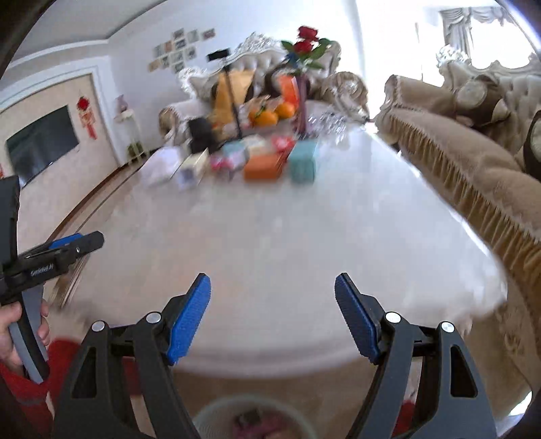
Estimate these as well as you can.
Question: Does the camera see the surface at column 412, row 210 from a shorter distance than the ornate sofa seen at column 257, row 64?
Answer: yes

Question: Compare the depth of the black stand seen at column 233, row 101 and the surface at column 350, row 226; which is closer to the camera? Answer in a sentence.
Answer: I'd say the surface at column 350, row 226.

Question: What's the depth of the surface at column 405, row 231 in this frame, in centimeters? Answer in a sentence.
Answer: It's 22.5 cm away.

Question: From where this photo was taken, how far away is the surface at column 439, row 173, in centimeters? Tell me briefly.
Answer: Close to 65.1 cm.

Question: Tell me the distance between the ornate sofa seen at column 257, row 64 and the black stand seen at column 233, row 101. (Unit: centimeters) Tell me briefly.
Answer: Around 157.7 cm, point to point.

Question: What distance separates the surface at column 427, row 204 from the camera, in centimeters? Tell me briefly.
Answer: 25.6 cm.

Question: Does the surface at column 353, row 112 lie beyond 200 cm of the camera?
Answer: no

